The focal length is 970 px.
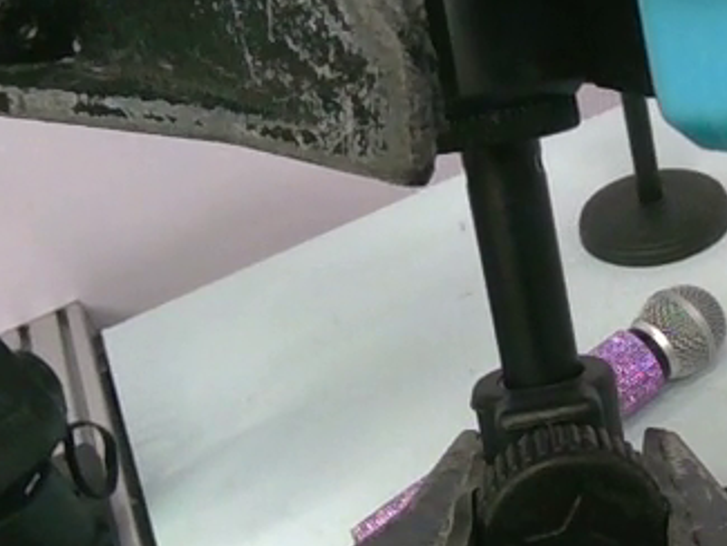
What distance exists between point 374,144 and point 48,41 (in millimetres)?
63

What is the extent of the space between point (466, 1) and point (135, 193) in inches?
29.26

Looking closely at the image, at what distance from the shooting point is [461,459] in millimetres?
128

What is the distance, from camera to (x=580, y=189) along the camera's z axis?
0.746 m

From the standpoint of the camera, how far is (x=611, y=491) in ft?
0.356

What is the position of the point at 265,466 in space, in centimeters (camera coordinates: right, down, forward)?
(-5.5, 11.6, 59.4)

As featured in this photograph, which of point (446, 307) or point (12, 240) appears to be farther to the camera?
point (12, 240)

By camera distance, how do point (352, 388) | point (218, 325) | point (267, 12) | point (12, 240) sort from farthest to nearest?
point (12, 240) → point (218, 325) → point (352, 388) → point (267, 12)

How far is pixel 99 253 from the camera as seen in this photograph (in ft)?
2.740

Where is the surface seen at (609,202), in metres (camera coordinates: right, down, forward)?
(0.181, -0.052, 0.694)

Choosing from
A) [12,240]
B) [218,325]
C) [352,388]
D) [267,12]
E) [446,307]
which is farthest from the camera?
[12,240]

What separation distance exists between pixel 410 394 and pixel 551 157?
11.55 inches

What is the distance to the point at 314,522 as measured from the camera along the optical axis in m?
0.537

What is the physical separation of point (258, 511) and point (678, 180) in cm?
37.6

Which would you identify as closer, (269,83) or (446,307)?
(269,83)

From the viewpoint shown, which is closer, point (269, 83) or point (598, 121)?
point (269, 83)

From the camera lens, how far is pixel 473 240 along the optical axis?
0.733 m

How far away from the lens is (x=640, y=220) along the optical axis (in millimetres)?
662

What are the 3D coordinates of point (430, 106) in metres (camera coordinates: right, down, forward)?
(0.006, -0.014, 0.081)

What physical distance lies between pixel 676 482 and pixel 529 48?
5.4cm

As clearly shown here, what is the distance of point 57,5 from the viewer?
0.132 meters

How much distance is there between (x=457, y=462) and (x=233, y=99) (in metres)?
0.054

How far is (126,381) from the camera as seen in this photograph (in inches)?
28.52
